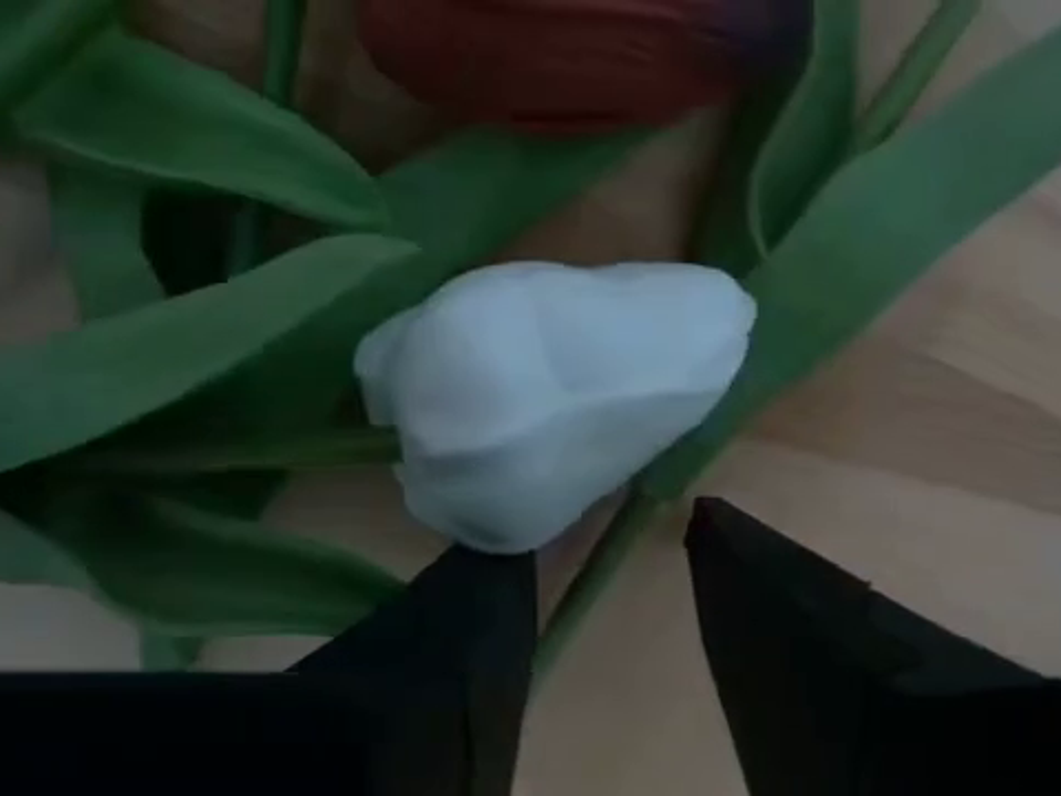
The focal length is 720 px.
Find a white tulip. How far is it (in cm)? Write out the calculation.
Location: (553, 368)
Edge pixels: (495, 269), (627, 478)
Span in the image = sqrt((627 - 495)^2 + (478 - 269)^2) = 247 px
True span: about 2.9 cm
Depth = focal length * true span / span in the image = 720 * 2.9 / 247 = 8.5 cm
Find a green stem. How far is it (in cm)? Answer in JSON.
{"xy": [12, 69], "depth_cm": 7.7}
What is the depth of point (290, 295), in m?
0.080
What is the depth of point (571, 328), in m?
0.078
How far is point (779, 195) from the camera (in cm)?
9.2
